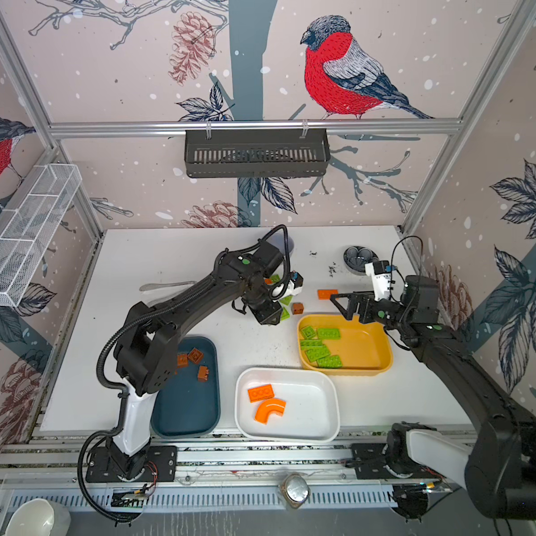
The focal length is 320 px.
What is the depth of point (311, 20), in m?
0.800
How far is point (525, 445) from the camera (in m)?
0.439
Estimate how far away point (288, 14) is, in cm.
79.0
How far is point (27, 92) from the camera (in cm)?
86.5
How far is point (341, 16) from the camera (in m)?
0.796
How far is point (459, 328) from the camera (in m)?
1.000
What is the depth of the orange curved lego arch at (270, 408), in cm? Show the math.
Opposite edges: (254, 415), (287, 402)
Physical size ≈ 8.9 cm
Size in pixels = √((287 - 254)² + (415 - 402)²) = 35 px
Distance = focal length × physical size / size in pixels = 320 × 8.9 / 35 = 81.4 cm
